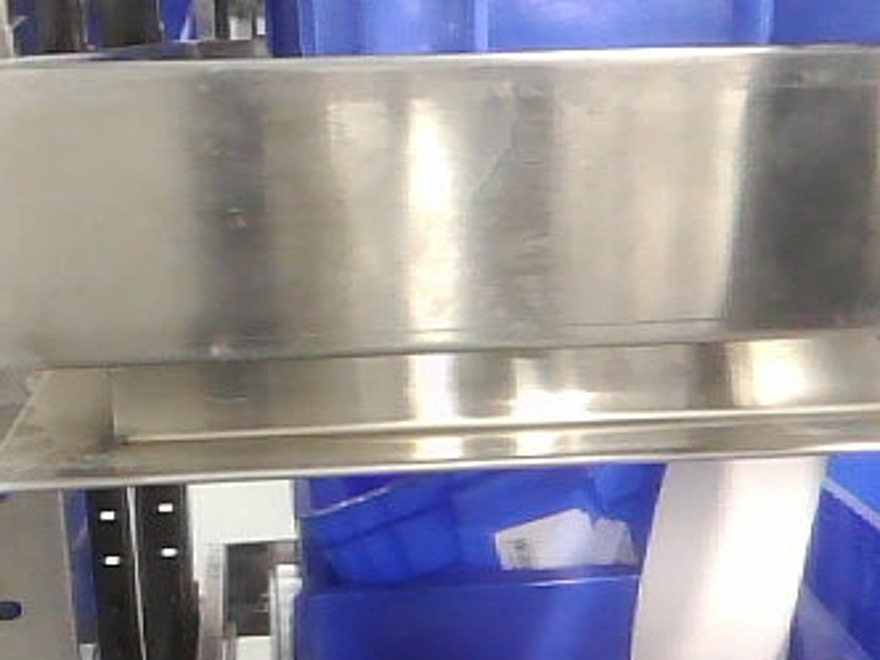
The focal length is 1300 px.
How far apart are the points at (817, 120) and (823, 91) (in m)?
0.007
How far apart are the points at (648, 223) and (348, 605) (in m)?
0.65
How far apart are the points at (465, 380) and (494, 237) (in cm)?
5.2
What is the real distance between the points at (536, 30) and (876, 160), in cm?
8.6
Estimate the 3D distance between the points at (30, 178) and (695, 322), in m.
0.16
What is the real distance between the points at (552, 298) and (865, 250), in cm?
7.8
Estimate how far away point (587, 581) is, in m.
0.94
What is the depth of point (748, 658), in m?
0.89
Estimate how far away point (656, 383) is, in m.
0.35
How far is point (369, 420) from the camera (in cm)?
34.9
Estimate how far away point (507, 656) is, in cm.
93.5
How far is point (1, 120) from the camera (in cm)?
29.2
